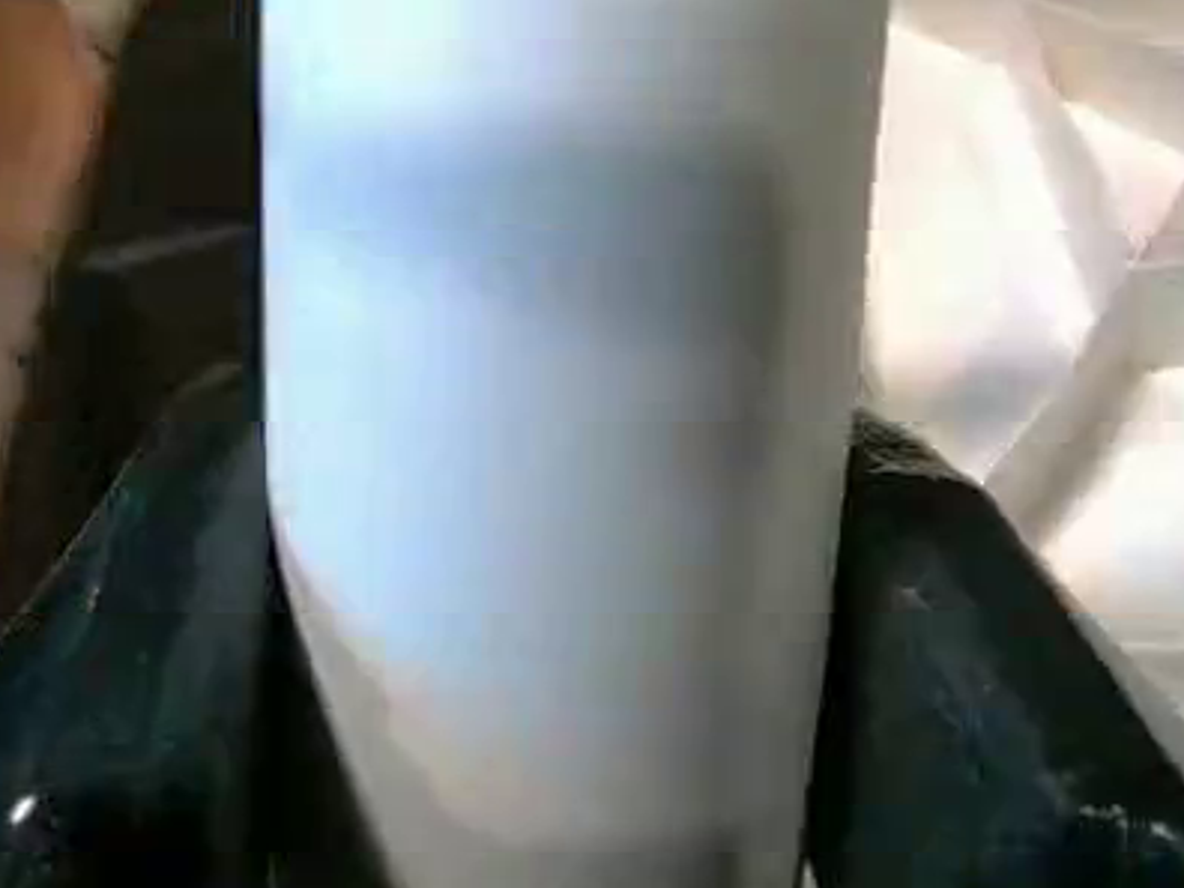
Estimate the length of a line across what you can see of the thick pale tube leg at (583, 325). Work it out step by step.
True size ≈ 3.9 cm
Opposite edges: (267, 325), (856, 325)
Apparent size = 856 - 267 = 589 px
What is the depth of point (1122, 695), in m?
0.065
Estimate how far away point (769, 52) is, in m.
0.066
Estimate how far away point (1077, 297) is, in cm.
32.0
